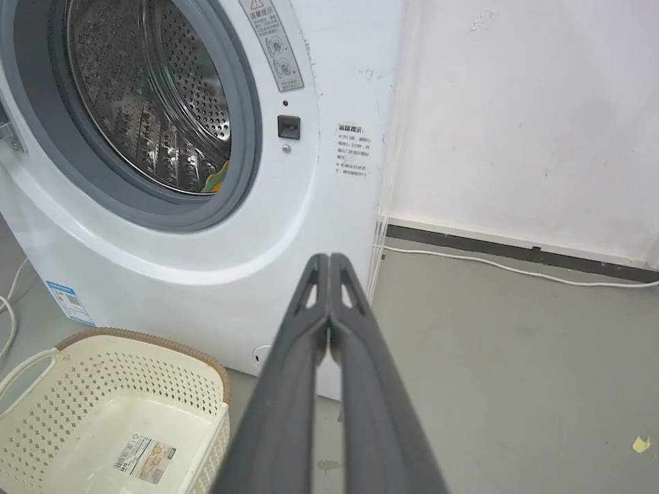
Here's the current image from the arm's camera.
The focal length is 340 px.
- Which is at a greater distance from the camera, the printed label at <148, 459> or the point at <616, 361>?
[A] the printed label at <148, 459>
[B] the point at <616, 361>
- B
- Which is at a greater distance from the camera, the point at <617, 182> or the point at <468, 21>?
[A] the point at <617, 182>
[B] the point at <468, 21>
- A
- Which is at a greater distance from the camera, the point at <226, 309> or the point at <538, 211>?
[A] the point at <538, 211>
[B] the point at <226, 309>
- A
